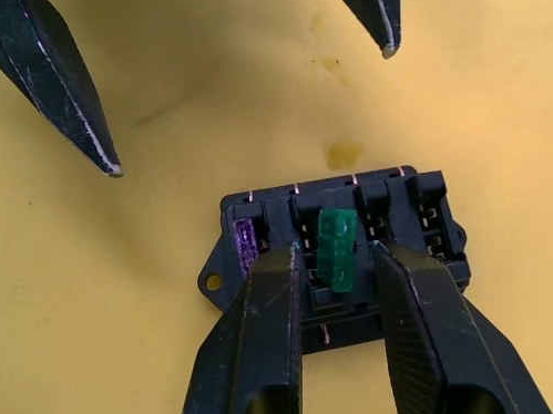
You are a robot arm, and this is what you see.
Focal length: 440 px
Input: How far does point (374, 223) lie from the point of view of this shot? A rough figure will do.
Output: 12 cm
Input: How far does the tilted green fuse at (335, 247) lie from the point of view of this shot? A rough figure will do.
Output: 11 cm
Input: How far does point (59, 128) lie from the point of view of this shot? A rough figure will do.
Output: 10 cm
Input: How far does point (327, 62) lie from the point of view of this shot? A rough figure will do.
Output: 16 cm
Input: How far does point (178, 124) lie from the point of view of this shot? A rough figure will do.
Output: 15 cm
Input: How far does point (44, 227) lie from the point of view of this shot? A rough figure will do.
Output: 13 cm
